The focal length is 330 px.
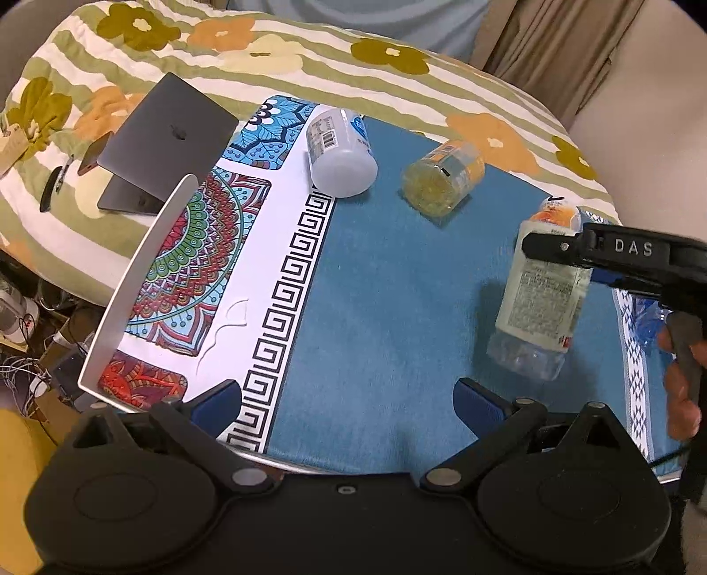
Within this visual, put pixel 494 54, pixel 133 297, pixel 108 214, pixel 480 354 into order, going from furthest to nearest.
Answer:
pixel 494 54, pixel 108 214, pixel 480 354, pixel 133 297

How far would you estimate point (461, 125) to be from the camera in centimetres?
74.9

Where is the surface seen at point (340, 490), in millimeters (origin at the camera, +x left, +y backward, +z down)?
(1, -61, 38)

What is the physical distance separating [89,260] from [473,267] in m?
0.638

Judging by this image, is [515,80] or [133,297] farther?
[515,80]

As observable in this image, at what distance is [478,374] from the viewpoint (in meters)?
0.260

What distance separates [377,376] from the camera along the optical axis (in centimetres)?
24.4

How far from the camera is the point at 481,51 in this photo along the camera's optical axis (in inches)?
41.16

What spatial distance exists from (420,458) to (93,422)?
0.213m

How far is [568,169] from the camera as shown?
2.584 ft

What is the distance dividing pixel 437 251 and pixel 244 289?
7.13 inches

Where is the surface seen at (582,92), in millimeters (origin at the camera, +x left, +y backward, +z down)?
(-1045, -942, -951)

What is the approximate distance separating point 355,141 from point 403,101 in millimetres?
640

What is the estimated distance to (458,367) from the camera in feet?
0.853

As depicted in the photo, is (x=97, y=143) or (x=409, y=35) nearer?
(x=97, y=143)

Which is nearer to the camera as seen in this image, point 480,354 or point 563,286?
point 563,286

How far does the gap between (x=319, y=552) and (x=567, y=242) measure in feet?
0.607

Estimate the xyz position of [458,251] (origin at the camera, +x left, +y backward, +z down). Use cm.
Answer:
(-11.1, -31.2, -5.5)

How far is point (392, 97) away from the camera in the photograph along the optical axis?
74.2 cm

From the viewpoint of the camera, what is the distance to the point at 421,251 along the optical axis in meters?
0.302

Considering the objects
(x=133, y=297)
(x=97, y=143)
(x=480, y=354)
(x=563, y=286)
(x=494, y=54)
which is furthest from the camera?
(x=494, y=54)

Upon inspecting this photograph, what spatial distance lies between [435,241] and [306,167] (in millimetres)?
152

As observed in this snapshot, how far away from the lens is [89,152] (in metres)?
0.493
